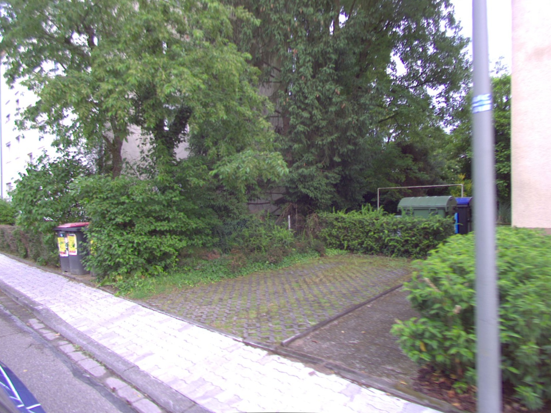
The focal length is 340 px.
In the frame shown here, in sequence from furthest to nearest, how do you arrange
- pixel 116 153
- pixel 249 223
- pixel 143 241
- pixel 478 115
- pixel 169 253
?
pixel 249 223
pixel 116 153
pixel 169 253
pixel 143 241
pixel 478 115

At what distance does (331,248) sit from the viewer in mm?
9831

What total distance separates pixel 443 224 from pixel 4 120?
29335mm

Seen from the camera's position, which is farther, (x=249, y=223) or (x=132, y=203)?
(x=249, y=223)

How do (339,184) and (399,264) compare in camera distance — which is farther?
(339,184)

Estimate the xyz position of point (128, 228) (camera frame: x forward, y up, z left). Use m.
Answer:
(6.29, -0.39, 2.68)

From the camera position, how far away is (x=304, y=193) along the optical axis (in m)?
10.3

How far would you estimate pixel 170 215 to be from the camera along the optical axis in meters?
6.60

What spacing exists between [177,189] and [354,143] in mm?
6049

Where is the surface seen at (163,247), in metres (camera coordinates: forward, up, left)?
(6.43, -0.75, 2.09)

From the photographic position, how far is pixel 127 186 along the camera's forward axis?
21.1ft

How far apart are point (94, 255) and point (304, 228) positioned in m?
6.12

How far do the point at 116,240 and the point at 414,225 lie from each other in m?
6.38

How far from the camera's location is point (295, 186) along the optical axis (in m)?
10.2

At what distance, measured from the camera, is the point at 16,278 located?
7556mm

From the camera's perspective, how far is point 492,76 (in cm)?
193

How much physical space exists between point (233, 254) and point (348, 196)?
7.27 meters

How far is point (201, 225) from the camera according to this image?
711cm

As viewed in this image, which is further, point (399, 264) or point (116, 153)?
point (116, 153)

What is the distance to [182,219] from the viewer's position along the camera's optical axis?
690 cm

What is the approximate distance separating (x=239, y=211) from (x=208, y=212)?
8.03ft

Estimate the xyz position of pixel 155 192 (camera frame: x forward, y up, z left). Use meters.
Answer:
(6.87, 0.26, 2.39)

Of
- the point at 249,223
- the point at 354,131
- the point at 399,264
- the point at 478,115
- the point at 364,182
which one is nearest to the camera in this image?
the point at 478,115
